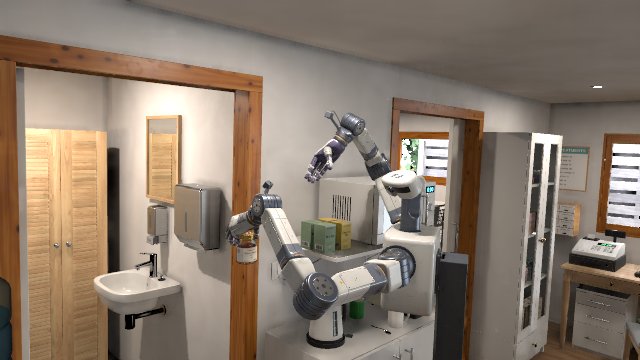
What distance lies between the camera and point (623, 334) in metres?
3.809

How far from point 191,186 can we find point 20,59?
3.902ft

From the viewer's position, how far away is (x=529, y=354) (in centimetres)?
370.3

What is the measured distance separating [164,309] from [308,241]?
59.00 inches

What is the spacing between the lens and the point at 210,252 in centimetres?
258.0

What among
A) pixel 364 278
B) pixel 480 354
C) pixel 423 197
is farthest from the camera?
pixel 480 354

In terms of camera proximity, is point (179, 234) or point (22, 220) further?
point (179, 234)

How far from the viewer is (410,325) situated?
2.315m

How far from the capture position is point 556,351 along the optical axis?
4020 mm

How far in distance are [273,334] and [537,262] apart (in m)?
2.482

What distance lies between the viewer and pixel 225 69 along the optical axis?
190.8cm

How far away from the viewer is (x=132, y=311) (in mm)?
2657

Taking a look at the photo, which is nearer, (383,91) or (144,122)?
(383,91)

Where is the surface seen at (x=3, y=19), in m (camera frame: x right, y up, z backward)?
(-0.945, 0.479, -1.356)

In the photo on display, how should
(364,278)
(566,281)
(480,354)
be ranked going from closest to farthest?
(364,278) → (480,354) → (566,281)

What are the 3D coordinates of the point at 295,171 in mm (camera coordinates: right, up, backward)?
(-121, 42, -2236)

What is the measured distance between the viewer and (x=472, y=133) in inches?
141.44

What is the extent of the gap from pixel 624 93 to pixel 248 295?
11.261 ft

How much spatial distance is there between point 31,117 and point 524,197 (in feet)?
11.933

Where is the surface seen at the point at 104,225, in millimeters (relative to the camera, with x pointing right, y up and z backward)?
(-1548, -327, -3261)

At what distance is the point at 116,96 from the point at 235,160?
1875mm

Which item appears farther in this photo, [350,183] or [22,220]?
[350,183]

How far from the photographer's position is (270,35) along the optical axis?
6.755 feet
